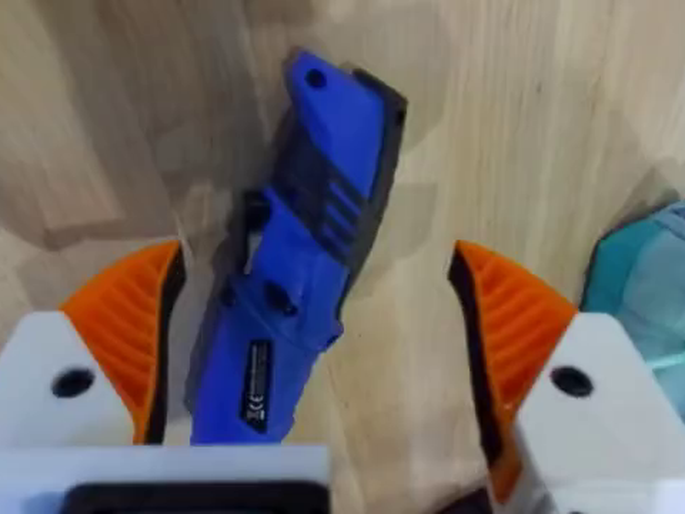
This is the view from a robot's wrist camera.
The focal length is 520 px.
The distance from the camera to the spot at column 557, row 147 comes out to 28.2 cm.
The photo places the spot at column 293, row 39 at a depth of 19.0 cm.
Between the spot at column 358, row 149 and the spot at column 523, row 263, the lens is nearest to the spot at column 358, row 149.
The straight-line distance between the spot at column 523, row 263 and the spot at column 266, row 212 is 18.6 cm.
